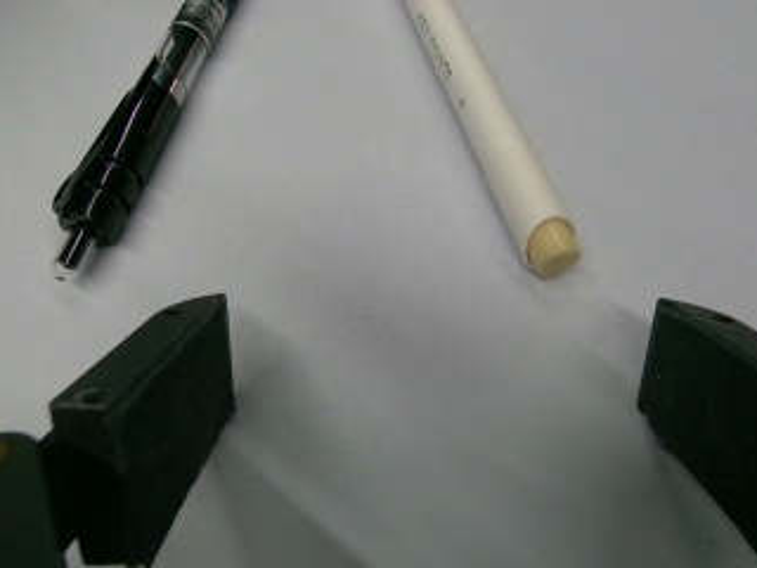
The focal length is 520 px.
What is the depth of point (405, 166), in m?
0.132
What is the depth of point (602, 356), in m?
0.108
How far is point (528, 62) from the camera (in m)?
0.151
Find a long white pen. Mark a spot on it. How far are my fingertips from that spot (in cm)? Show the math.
Where the fingertips would meet: pixel (425, 313), depth ≈ 11.2 cm
Long white pen: pixel (493, 136), depth ≈ 12.2 cm
Ahead = object depth - fingertip depth = 12.2 - 11.2 = 1.0 cm
Right of the fingertips ≈ 1.7 cm
Down from the fingertips ≈ -4.2 cm
Straight-line distance = √(ahead² + right² + down²) = √(1.0² + 1.7² + (-4.2)²) = 4.6 cm
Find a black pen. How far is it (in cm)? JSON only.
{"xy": [138, 126], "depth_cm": 12.5}
